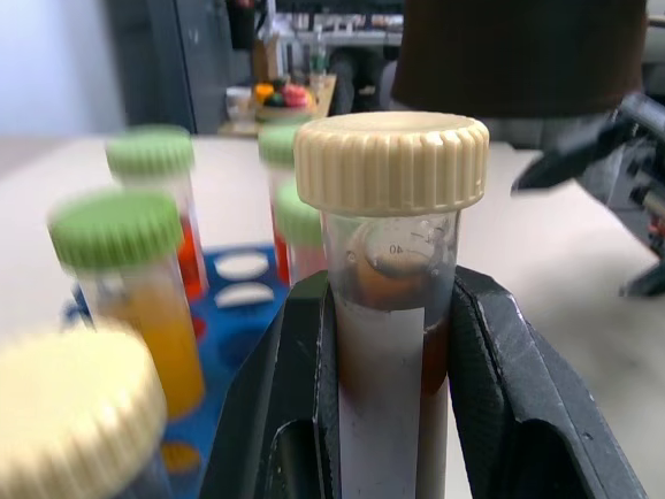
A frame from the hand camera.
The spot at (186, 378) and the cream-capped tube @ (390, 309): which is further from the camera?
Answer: The spot at (186, 378).
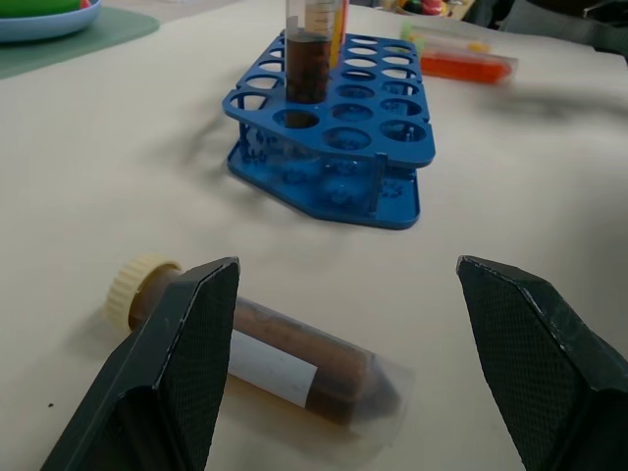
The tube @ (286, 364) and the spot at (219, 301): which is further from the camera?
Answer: The tube @ (286, 364).
